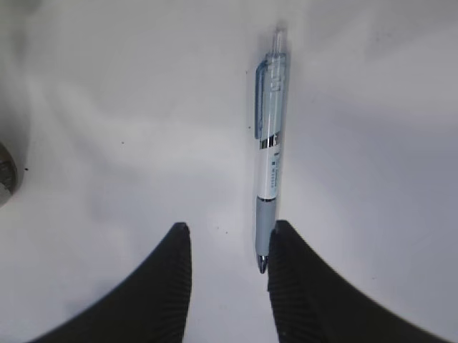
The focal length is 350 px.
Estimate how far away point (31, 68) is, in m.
0.23
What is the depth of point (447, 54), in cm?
17.3
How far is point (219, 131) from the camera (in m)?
0.21
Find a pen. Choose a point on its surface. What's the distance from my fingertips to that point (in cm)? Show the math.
Where the fingertips would meet: at (226, 231), depth ≈ 12.1 cm
Pen: at (270, 71), depth ≈ 18.6 cm
Ahead = object depth − fingertip depth = 18.6 − 12.1 = 6.5 cm
Right of the fingertips ≈ 2.3 cm
Down from the fingertips ≈ -7.1 cm
Distance = √(ahead² + right² + down²) = √(6.5² + 2.3² + (-7.1)²) = 9.9 cm
